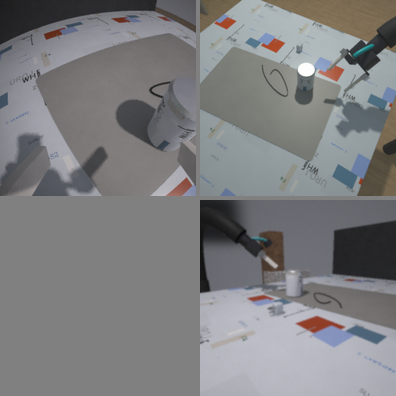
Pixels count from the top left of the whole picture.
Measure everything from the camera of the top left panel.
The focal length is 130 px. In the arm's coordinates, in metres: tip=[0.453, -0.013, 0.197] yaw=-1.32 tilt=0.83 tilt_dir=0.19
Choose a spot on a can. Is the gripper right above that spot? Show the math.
Can: at (181, 113)
Spot straight below the gripper: (109, 175)
Gap right in the picture ≈ 0.076 m
Gap up in the picture ≈ 0.046 m
Picture right, in the arm's axes = (cos(yaw), sin(yaw)) = (cos(-1.32), sin(-1.32)) = (0.248, -0.969)
Picture up, in the arm's axes = (-sin(yaw), cos(yaw)) = (0.969, 0.248)
Move = gap right × picture right + gap up × picture up = 0.076 × (0.248, -0.969) + 0.046 × (0.969, 0.248) = (0.063, -0.062) m
Target = tip + move = (0.453, -0.013) + (0.063, -0.062) = (0.516, -0.075) m
Distance to move = √(0.063² + (-0.062)²) = 0.088 m
Lined up (within 0.02 m)? 0.088 ≥ 0.02, so no
